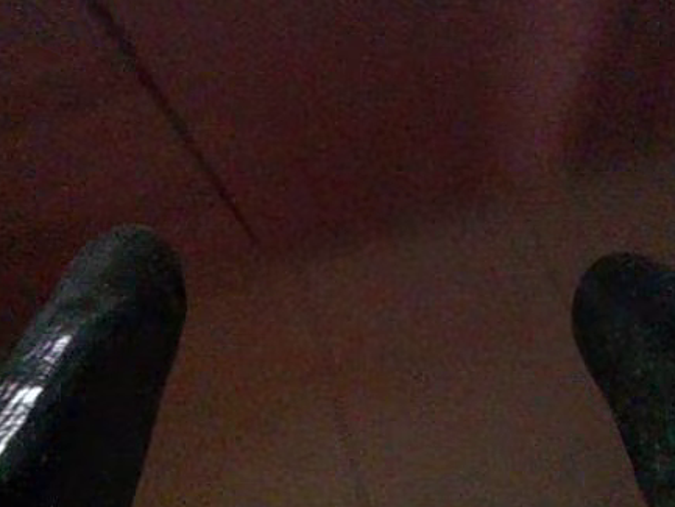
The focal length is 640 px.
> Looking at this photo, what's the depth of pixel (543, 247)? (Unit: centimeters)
about 76.9 centimeters
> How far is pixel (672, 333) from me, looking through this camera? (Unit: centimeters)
about 7.9 centimeters
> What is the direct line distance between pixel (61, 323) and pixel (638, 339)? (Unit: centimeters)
about 7.3 centimeters
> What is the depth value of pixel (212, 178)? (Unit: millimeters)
about 686 millimeters
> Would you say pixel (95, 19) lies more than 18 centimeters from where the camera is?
yes
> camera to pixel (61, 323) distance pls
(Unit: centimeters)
about 7.3 centimeters
